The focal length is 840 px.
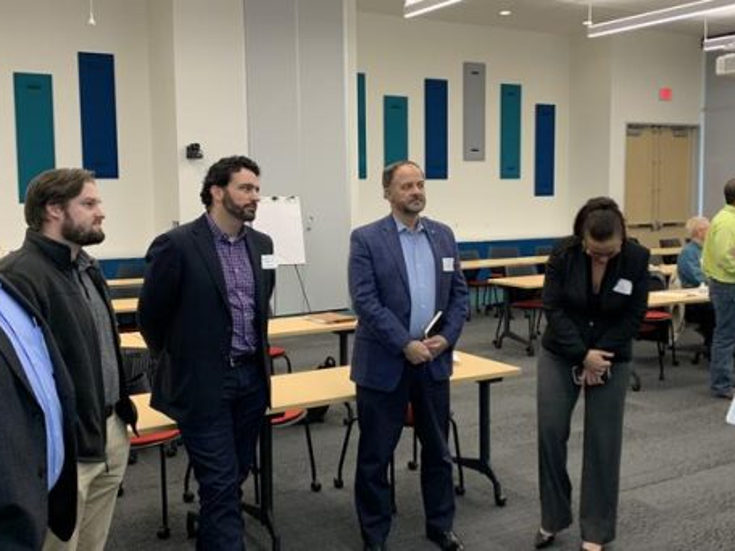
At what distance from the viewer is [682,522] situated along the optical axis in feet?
11.7

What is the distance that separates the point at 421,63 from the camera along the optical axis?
1009cm

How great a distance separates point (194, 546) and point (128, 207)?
5637 mm

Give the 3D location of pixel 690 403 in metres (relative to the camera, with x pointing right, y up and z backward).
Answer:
(2.19, -0.87, -5.62)

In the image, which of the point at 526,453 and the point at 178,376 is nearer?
the point at 178,376

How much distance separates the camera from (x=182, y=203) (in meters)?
8.04

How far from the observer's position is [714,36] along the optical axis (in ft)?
36.6

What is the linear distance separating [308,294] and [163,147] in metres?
2.01

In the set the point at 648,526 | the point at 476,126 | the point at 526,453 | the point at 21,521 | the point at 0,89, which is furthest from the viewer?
the point at 476,126

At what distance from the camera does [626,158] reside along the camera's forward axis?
1106 cm

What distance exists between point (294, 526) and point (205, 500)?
825 mm

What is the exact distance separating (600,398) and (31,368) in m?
2.05

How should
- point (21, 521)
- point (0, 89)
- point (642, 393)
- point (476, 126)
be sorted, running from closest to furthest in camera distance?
point (21, 521) < point (642, 393) < point (0, 89) < point (476, 126)

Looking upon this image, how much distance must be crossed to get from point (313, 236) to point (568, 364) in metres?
5.63

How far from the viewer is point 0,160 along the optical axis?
7.93 m

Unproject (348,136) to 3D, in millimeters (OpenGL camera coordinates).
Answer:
(-184, 1405, -8521)

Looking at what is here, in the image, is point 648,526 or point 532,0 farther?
point 532,0

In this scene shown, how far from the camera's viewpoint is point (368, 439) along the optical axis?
10.3 feet

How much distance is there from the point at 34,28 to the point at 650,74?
746 cm

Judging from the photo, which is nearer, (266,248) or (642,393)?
(266,248)

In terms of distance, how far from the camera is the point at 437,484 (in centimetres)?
326

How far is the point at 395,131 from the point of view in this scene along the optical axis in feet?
32.7

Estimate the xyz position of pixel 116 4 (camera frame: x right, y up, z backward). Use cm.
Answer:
(-241, 262, -826)
